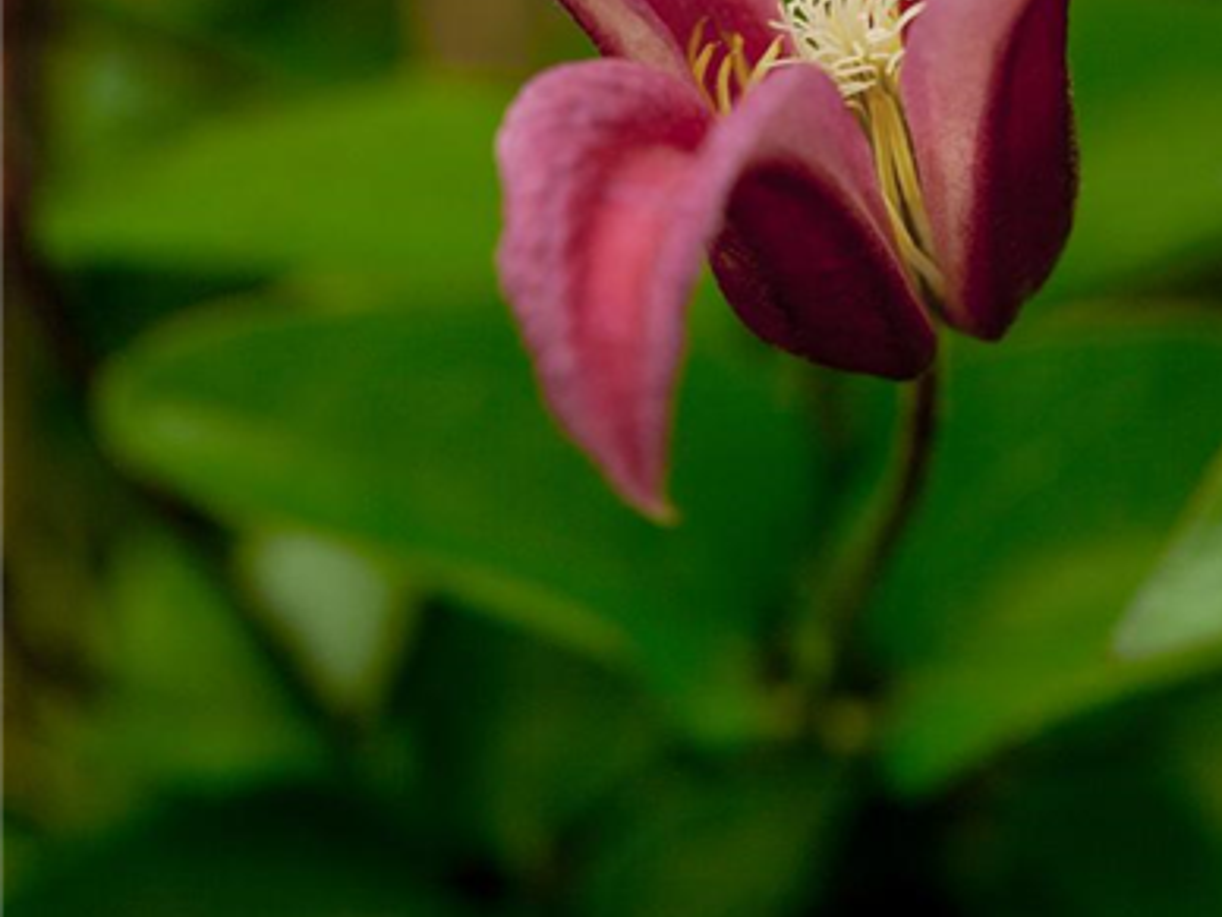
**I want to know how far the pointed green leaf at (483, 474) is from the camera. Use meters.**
0.227 m

